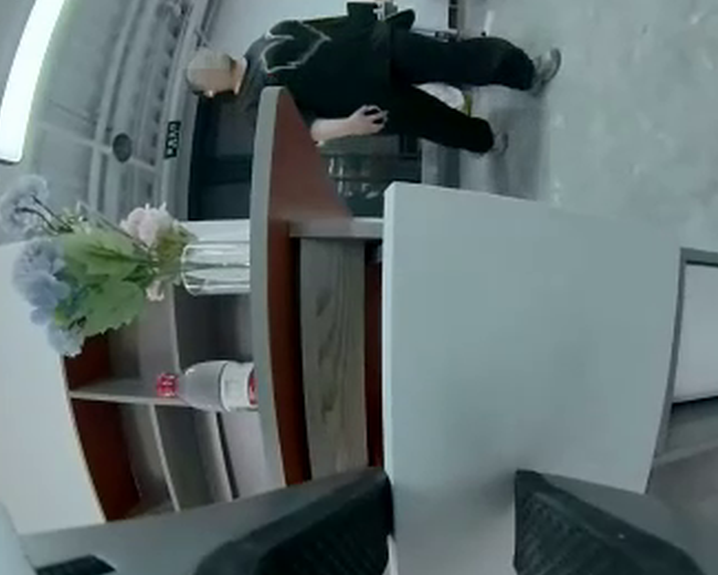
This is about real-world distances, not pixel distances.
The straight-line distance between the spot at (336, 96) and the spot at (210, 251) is one hundred nineteen centimetres.
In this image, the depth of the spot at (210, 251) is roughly thirty-six centimetres.
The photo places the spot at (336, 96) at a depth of one hundred twenty-nine centimetres.
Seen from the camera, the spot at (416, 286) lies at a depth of nine centimetres.
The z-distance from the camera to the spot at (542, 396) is nine centimetres.
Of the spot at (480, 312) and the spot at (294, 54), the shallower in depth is the spot at (480, 312).
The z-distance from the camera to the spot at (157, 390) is forty-two centimetres.
